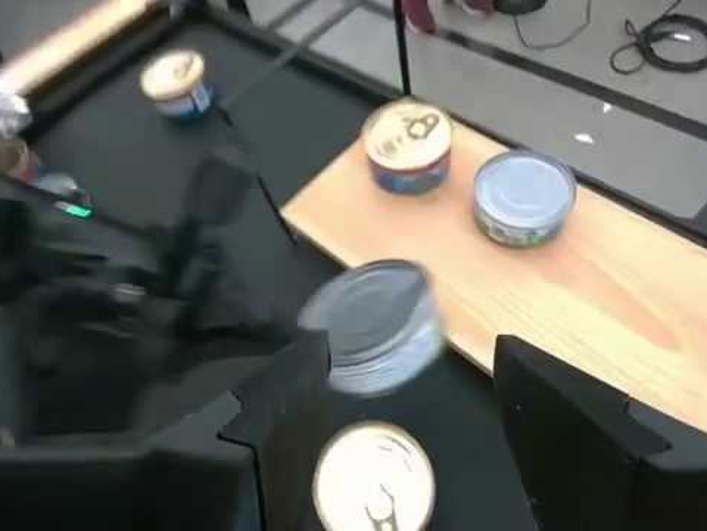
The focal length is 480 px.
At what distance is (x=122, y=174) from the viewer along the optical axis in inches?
23.64

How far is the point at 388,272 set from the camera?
0.290 metres

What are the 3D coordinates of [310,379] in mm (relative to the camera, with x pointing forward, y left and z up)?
(82, 7, -20)

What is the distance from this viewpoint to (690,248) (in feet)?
1.277

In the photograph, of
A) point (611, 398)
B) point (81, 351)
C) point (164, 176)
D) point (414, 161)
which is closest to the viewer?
point (611, 398)

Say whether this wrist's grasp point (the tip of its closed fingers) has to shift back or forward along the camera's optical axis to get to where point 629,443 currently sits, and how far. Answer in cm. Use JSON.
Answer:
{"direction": "back", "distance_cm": 5.1}

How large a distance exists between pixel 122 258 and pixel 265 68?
1.733 ft

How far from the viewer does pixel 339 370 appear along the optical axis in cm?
26.2

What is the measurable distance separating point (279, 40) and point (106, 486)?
0.720 metres

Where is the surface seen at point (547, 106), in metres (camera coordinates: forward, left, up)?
(1.657, -0.684, 0.558)

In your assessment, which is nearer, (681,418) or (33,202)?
(33,202)

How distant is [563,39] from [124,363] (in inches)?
81.55

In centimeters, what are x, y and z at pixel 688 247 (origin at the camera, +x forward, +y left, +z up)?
(39.0, -28.3, 1.6)

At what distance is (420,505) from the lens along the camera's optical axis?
326 millimetres

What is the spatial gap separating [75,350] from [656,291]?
0.402m

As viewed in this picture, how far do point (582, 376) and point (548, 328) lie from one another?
12.54 inches

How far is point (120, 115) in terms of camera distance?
26.02 inches

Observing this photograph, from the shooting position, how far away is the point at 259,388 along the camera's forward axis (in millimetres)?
75

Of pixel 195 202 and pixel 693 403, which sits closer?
pixel 195 202

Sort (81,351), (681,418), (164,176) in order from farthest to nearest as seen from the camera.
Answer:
(164,176) → (681,418) → (81,351)

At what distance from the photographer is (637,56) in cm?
170.4

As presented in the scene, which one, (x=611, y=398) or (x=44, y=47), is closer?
(x=611, y=398)

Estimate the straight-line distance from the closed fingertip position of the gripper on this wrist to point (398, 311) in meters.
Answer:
0.161

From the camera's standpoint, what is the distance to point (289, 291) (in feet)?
1.569

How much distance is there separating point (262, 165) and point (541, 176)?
1.042ft

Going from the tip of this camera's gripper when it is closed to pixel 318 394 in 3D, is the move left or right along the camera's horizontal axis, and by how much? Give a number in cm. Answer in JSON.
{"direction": "left", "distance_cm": 2.1}

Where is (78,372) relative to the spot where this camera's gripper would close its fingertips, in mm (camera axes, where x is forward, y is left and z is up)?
(93, 129, -25)
